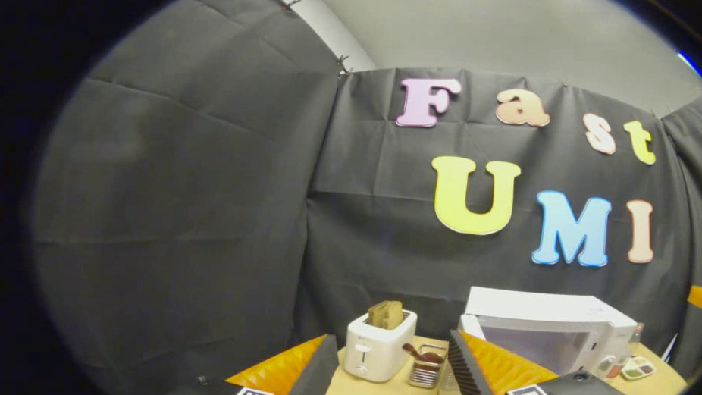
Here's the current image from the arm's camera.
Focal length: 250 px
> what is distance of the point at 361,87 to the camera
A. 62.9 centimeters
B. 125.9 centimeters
B
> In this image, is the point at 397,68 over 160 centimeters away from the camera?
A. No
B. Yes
A
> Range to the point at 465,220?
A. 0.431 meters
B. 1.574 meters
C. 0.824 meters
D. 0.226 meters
C
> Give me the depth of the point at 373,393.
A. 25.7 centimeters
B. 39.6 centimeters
B
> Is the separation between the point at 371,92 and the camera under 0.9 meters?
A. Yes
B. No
B
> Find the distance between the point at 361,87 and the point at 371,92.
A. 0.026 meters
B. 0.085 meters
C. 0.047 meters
B
